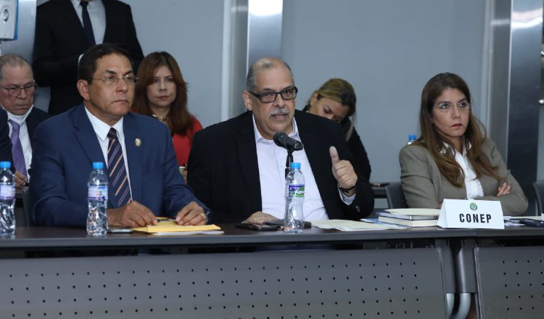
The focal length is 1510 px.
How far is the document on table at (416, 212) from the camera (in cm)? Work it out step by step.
Opposite edges: (385, 211), (439, 212)
Real size parallel to the image plane ≈ 20.4 cm
Size in pixels = √((439 - 385)² + (212 - 211)²) = 54 px
Distance from the camera = focal length · real size / size in pixels = 1510 · 20.4 / 54 = 570.4 cm
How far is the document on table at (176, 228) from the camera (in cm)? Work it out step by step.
Opposite edges: (131, 228), (221, 228)
Real size parallel to the image plane ≈ 29.3 cm
Size in pixels = 221 - 131 = 90 px
Distance from the camera = focal length · real size / size in pixels = 1510 · 29.3 / 90 = 491.6 cm
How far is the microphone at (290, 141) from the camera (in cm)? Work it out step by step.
Opposite edges: (273, 136), (302, 149)
Real size parallel to the image plane ≈ 11.5 cm
Size in pixels = √((302 - 273)² + (149 - 136)²) = 32 px
Distance from the camera = focal length · real size / size in pixels = 1510 · 11.5 / 32 = 542.7 cm
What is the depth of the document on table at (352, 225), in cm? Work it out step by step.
Opposite edges: (312, 226), (400, 226)
Real size parallel to the image plane ≈ 31.7 cm
Size in pixels = 400 - 312 = 88 px
Distance from the camera = focal length · real size / size in pixels = 1510 · 31.7 / 88 = 543.9 cm
